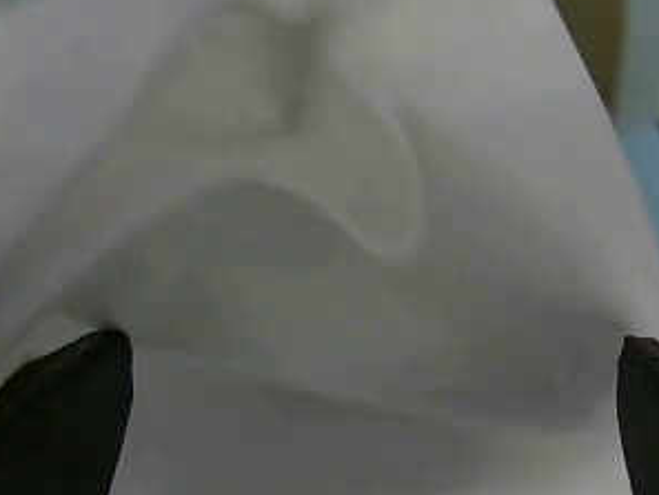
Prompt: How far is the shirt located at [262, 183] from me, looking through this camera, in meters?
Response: 0.152 m

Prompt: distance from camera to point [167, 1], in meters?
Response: 0.136 m

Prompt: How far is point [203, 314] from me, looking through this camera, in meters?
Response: 0.163 m

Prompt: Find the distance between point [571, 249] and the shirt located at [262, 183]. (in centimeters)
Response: 6.0 cm

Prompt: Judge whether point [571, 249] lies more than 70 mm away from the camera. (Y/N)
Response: Y

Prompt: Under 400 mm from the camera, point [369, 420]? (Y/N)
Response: Y

